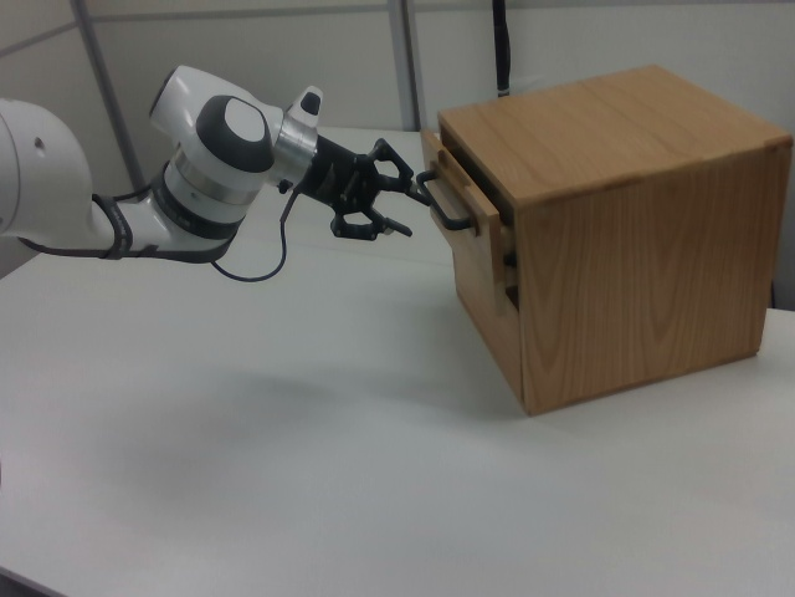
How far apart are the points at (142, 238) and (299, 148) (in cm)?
21.3
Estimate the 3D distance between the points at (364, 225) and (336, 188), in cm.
9.7
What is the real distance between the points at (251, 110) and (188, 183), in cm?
11.0
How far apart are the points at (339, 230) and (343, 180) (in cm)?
8.0
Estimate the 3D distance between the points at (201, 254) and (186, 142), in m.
0.127
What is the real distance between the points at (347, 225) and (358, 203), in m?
0.036
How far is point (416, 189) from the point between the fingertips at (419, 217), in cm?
4.3
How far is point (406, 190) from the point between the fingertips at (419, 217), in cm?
5.0
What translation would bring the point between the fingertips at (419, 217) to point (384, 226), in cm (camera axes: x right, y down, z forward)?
-4.6, 1.5, -2.2
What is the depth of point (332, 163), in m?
0.905
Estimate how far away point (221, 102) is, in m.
0.797
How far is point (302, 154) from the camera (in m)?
0.881
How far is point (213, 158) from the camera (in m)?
0.762
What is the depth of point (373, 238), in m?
0.991
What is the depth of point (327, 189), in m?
0.915
